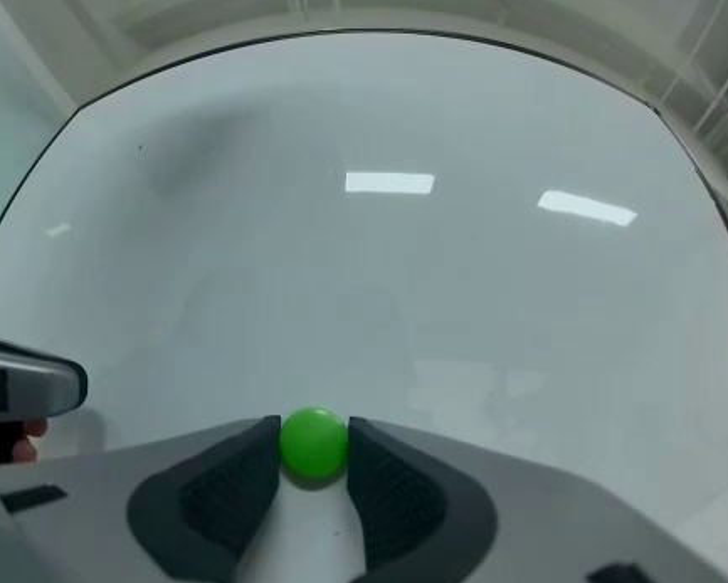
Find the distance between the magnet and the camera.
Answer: 9.9 cm
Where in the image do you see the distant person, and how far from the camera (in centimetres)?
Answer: I don't see a distant person.
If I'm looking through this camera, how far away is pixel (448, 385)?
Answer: 11.6 cm
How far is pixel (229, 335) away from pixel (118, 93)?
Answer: 57.8 cm
